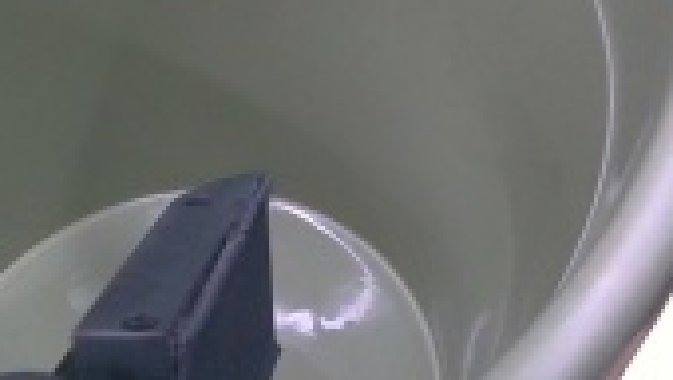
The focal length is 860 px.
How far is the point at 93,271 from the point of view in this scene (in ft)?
0.75

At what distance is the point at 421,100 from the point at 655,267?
0.420 feet

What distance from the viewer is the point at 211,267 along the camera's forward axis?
0.264 feet

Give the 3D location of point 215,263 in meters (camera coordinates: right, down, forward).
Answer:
(-0.011, 0.007, 0.081)

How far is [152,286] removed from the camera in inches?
3.02

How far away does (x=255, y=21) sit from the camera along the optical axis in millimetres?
217

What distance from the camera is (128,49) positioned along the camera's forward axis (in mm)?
224

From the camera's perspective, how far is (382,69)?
206 millimetres

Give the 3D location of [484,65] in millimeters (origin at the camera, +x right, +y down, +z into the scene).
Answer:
(32, -27, 183)

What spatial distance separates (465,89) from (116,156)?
0.10m

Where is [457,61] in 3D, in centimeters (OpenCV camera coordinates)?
(2.7, -2.9, 19.0)

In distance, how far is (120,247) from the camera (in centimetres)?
23.0

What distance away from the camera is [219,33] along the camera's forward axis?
0.722ft

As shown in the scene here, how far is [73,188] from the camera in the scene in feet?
0.77
